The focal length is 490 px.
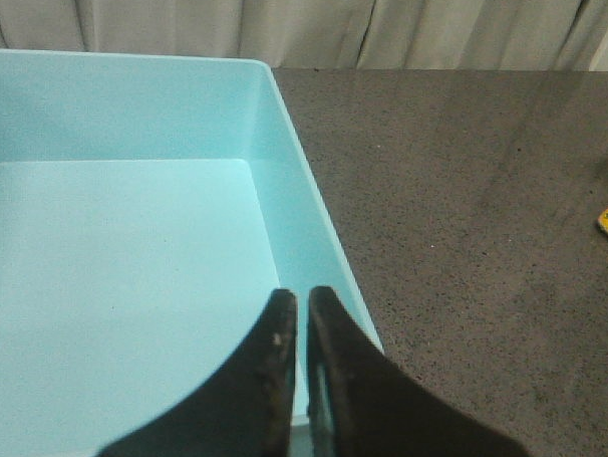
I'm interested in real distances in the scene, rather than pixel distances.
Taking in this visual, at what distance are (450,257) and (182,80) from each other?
0.900ft

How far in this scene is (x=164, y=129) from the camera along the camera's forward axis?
17.05 inches

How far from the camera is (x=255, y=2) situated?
59.1 cm

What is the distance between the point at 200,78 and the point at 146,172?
0.319ft

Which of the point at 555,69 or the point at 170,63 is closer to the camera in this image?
the point at 170,63

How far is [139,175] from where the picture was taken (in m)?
0.436

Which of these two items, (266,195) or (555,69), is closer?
(266,195)

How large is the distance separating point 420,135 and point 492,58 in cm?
26.0

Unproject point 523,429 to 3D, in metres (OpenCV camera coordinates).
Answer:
(0.141, 0.128, 0.327)

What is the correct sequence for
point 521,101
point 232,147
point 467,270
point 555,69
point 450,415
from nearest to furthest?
point 450,415, point 467,270, point 232,147, point 521,101, point 555,69

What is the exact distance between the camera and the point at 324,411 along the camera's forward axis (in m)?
0.076

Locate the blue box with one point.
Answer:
[311,217]

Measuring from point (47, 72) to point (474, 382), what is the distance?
1.270 feet

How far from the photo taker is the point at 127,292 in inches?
13.67

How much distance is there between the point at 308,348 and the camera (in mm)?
105

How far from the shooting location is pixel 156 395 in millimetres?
300

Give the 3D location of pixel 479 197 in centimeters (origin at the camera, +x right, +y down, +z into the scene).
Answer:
(17.9, -3.2, 50.7)

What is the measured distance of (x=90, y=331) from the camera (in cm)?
32.2
